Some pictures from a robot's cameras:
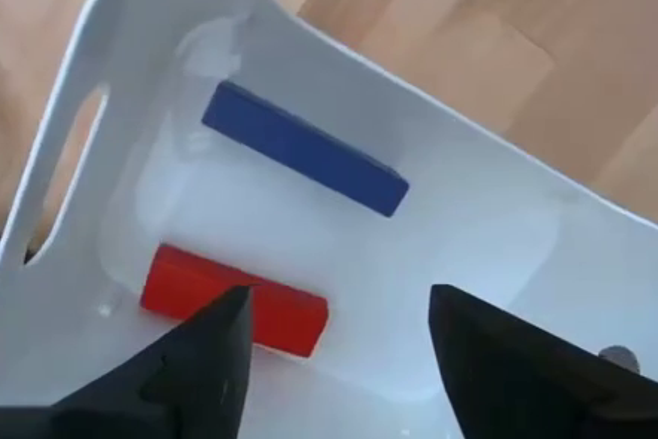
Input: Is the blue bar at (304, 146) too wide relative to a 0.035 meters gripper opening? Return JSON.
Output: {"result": false}
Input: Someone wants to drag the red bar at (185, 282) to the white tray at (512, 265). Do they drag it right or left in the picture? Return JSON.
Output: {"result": "right"}
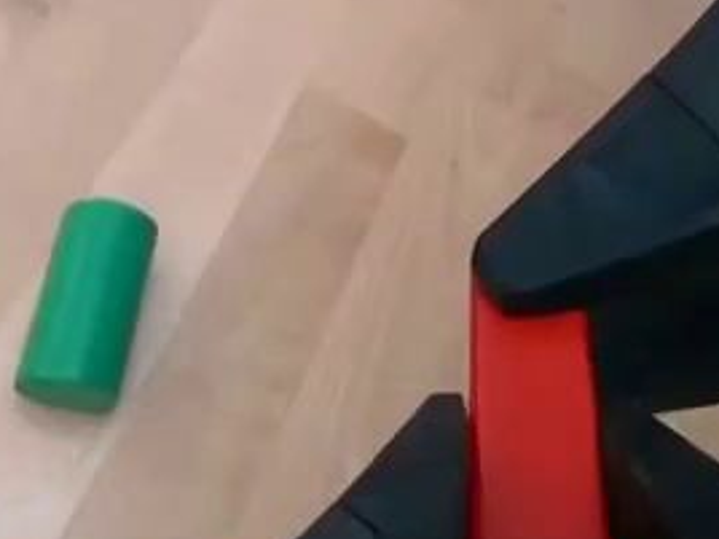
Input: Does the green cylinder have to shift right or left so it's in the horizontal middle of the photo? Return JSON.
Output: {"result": "right"}
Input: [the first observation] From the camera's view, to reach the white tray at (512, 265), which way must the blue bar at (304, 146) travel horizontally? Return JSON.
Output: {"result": "right"}
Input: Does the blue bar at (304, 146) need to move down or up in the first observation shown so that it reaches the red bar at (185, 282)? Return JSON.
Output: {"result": "down"}
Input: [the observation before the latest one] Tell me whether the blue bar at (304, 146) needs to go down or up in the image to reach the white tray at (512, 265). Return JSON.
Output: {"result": "down"}
